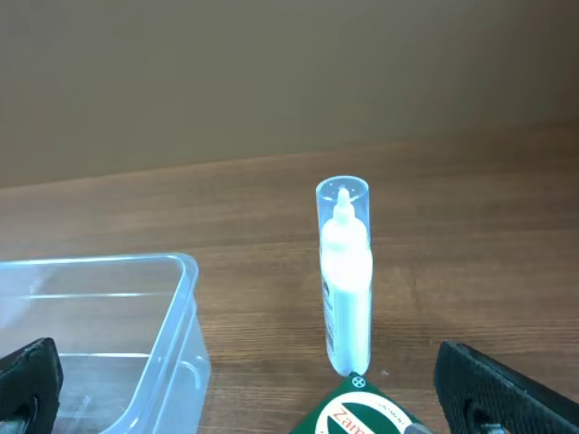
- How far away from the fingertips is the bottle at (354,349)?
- Approx. 0.176 metres
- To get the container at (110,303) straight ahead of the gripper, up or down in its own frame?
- Down
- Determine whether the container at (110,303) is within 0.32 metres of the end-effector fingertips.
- Yes
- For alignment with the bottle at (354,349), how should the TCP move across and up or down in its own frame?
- 0.061 metres right; 0.111 metres down
